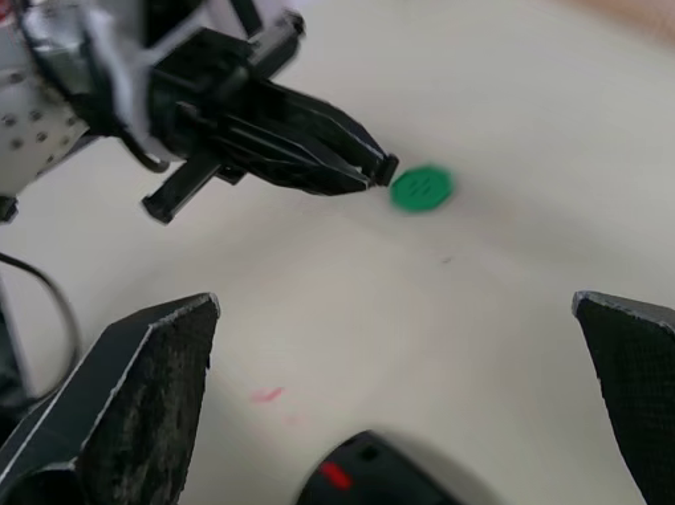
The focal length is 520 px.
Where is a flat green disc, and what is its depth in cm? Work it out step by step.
Location: (422, 188)
Endpoints: (390, 188), (455, 188)
Size in pixels = 455 - 390 = 65 px
Physical size: about 4.9 cm
Distance = focal length * physical size / size in pixels = 520 * 4.9 / 65 = 39.2 cm
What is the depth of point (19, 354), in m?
0.398
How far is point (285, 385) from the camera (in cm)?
30.4
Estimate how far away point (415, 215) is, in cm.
36.9
